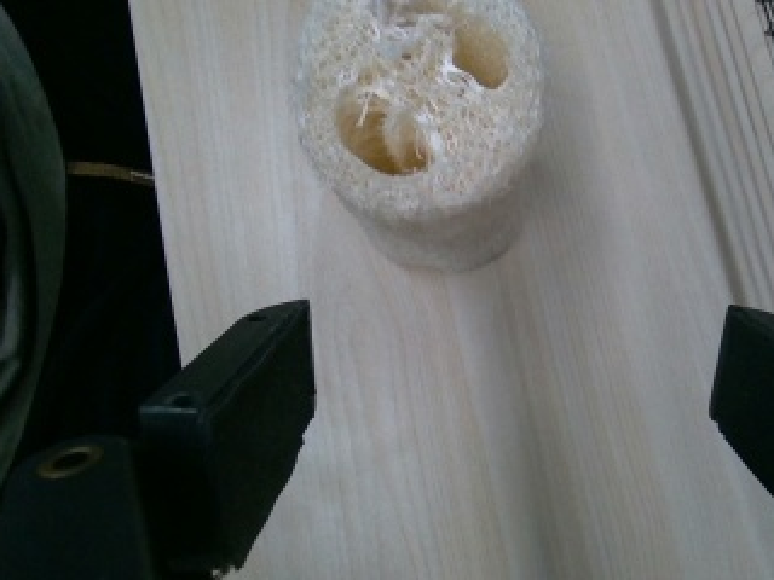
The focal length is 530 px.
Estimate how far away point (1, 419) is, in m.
0.276
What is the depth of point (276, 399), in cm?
8.1
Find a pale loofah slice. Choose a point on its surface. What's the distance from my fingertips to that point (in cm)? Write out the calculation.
Where the fingertips would meet: at (502, 320), depth ≈ 11.2 cm
Pale loofah slice: at (422, 78), depth ≈ 12.3 cm
Ahead = object depth − fingertip depth = 12.3 − 11.2 = 1.1 cm
Right of the fingertips ≈ -1.8 cm
Down from the fingertips ≈ -5.6 cm
Total distance = √(ahead² + right² + down²) = √(1.1² + (-1.8)² + (-5.6)²) = 6.0 cm
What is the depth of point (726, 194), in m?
0.192
